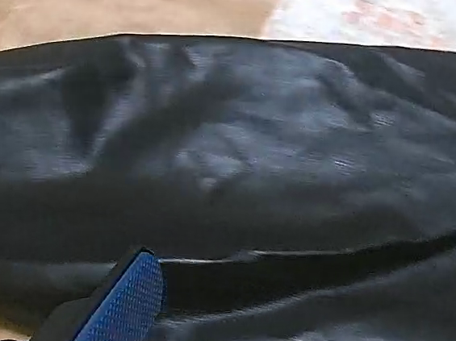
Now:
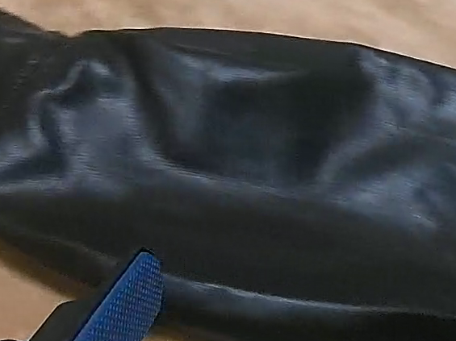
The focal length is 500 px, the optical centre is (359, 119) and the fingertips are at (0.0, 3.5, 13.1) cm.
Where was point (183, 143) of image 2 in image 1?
out of view
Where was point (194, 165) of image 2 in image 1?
out of view
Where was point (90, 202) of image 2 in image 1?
out of view
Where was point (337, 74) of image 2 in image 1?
[104, 63]
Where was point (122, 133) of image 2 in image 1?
out of view
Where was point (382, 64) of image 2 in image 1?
[146, 45]
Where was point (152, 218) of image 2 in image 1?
out of view
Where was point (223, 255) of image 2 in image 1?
[18, 238]
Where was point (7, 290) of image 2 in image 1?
out of view
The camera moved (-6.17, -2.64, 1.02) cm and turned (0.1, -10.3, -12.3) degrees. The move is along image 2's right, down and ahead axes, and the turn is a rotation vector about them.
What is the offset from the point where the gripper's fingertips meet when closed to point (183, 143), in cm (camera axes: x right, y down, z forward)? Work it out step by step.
In image 1: out of view, so can't triangulate
Estimated depth: about 17.5 cm
Right of the camera: about -6.5 cm
Down from the camera: about 0.9 cm
Offset = (right, down, depth) - fingertips = (-6.5, 0.9, 17.5) - (0.0, 3.5, 13.1) = (-6.5, -2.6, 4.4) cm
Would the fingertips close on that exact spot? no
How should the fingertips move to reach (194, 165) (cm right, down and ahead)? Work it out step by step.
In image 1: out of view, so can't triangulate
Estimated depth: about 17.1 cm
Right of the camera: about -5.9 cm
Down from the camera: about 1.6 cm
Offset = (right, down, depth) - fingertips = (-5.9, 1.6, 17.1) - (0.0, 3.5, 13.1) = (-5.9, -1.9, 4.0) cm
Would the fingertips close on that exact spot? no
